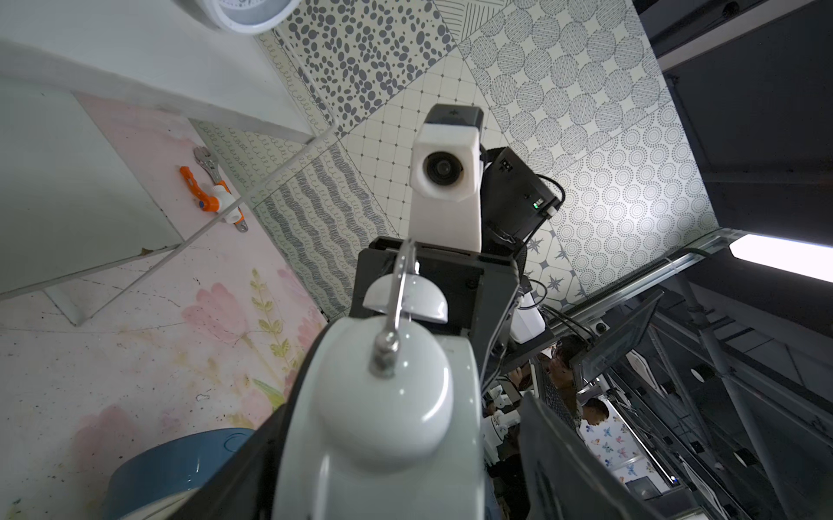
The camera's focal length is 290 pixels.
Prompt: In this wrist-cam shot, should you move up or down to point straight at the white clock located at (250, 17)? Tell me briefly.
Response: In the picture, up.

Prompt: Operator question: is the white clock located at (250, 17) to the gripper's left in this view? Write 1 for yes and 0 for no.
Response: 1

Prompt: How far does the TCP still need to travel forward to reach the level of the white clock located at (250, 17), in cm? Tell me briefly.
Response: 16.3 cm along the approach axis.

